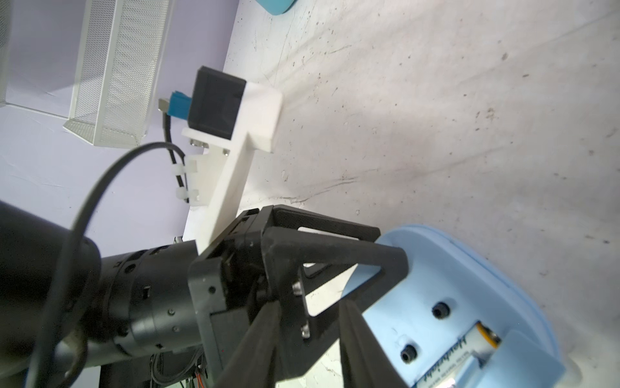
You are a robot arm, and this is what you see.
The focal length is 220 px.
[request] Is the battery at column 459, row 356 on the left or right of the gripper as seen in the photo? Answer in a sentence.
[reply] The battery at column 459, row 356 lies to the gripper's right.
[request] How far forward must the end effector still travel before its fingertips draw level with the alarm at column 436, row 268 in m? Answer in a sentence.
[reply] Ignoring sideways offset, the alarm at column 436, row 268 is ahead of the fingertips along the gripper's axis by 0.022m.
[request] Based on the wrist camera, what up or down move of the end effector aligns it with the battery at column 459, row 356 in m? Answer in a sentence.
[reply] Viewed through the wrist-mounted camera, the battery at column 459, row 356 is displaced vertically from the gripper's boresight by 0.022m down.
